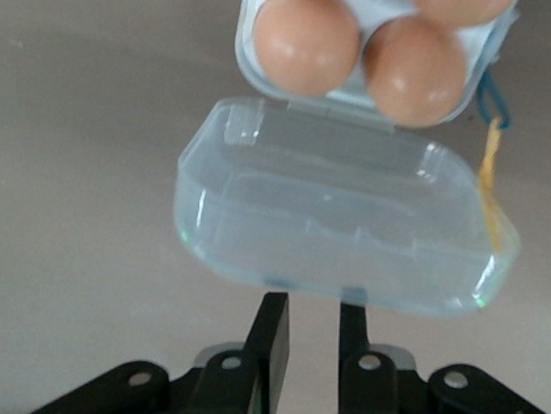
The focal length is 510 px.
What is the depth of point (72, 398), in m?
0.103
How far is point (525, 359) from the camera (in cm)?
38.8
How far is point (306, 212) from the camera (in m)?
0.181
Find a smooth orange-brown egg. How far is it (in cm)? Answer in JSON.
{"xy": [415, 61], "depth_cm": 19.3}
